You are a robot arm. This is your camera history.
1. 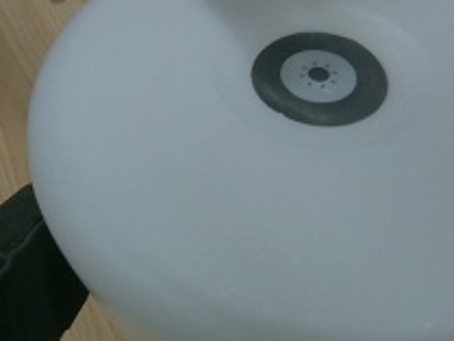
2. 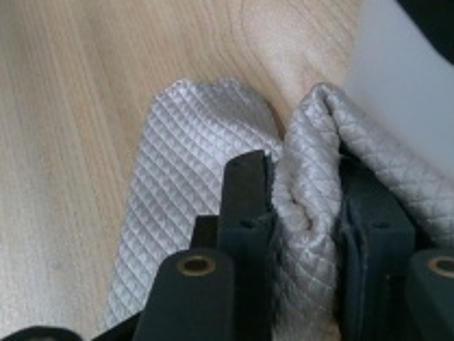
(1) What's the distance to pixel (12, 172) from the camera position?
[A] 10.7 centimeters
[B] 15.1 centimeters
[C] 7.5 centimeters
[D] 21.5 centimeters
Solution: B
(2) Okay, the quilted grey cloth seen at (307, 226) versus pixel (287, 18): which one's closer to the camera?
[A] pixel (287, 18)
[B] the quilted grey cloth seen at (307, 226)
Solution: B
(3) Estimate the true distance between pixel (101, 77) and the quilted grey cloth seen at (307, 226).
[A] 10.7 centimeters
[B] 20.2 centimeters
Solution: A
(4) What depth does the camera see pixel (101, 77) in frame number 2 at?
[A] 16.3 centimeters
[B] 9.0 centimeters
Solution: A
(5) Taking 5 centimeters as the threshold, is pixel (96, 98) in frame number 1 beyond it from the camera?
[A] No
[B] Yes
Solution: B
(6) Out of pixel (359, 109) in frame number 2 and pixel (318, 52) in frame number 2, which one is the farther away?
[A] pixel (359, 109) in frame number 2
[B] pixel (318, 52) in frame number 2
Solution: B
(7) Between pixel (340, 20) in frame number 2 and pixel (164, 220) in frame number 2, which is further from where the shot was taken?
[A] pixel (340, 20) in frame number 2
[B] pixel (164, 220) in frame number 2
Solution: A
